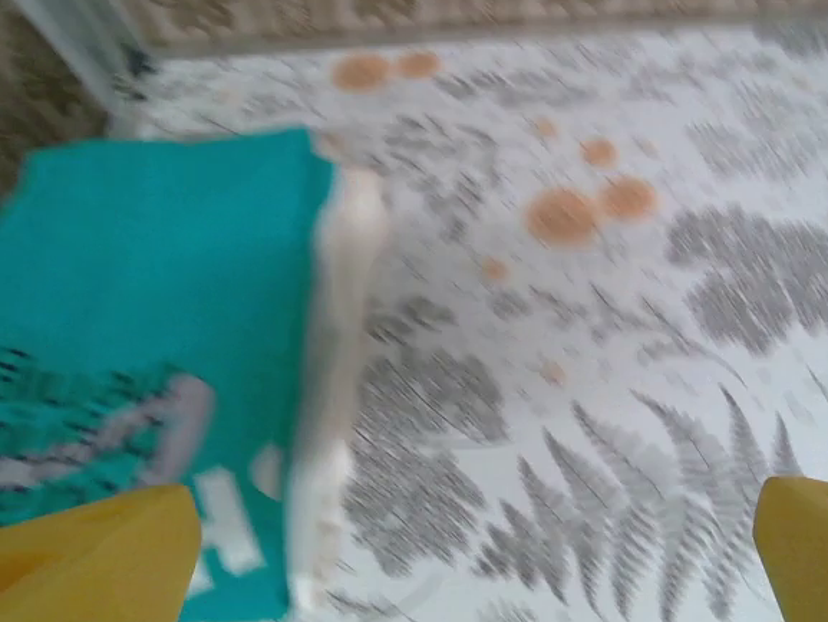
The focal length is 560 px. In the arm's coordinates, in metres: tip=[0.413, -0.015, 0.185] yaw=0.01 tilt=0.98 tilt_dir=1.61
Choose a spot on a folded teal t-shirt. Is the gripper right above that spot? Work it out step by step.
Folded teal t-shirt: at (137, 295)
Going straight down, the gripper lands at: (492, 579)
Error right in the image: about -0.137 m
Error up in the image: about 0.097 m
Image right, in the arm's axes = (cos(yaw), sin(yaw)) = (cos(0.01), sin(0.01)) = (1.000, 0.010)
Image up, in the arm's axes = (-sin(yaw), cos(yaw)) = (-0.010, 1.000)
Move = error right * image right + error up * image up = -0.137 * (1.000, 0.010) + 0.097 * (-0.010, 1.000) = (-0.138, 0.096) m
Goal = tip + move = (0.413, -0.015) + (-0.138, 0.096) = (0.275, 0.081) m
Length of the move = sqrt((-0.138)^2 + 0.096^2) = 0.168 m
Lined up (within 0.02 m)? 0.168 >= 0.02, so no
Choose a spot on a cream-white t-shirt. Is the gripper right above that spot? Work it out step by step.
Cream-white t-shirt: at (346, 318)
Going straight down, the gripper lands at: (492, 579)
Error right in the image: about -0.068 m
Error up in the image: about 0.114 m
Image right, in the arm's axes = (cos(yaw), sin(yaw)) = (cos(0.01), sin(0.01)) = (1.000, 0.010)
Image up, in the arm's axes = (-sin(yaw), cos(yaw)) = (-0.010, 1.000)
Move = error right * image right + error up * image up = -0.068 * (1.000, 0.010) + 0.114 * (-0.010, 1.000) = (-0.069, 0.113) m
Goal = tip + move = (0.413, -0.015) + (-0.069, 0.113) = (0.344, 0.098) m
Length of the move = sqrt((-0.069)^2 + 0.113^2) = 0.132 m
Lined up (within 0.02 m)? 0.132 >= 0.02, so no
